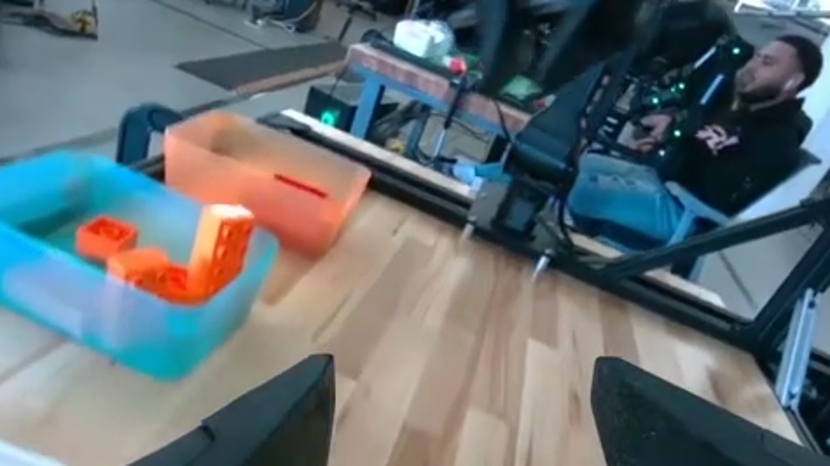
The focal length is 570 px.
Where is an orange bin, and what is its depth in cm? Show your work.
Position in the image: (308, 196)
Edges: (164, 136), (346, 216)
Span in the image = sqrt((346 - 164)^2 + (216 - 136)^2) = 199 px
Physical span: about 18.5 cm
Depth = focal length * physical span / span in the image = 570 * 18.5 / 199 = 53.0 cm
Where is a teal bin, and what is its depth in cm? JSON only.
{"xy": [13, 212], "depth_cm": 40.3}
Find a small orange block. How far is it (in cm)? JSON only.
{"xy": [107, 234], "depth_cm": 43.8}
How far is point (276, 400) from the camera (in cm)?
8.3
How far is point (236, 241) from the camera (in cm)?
40.1
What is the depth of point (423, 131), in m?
2.886
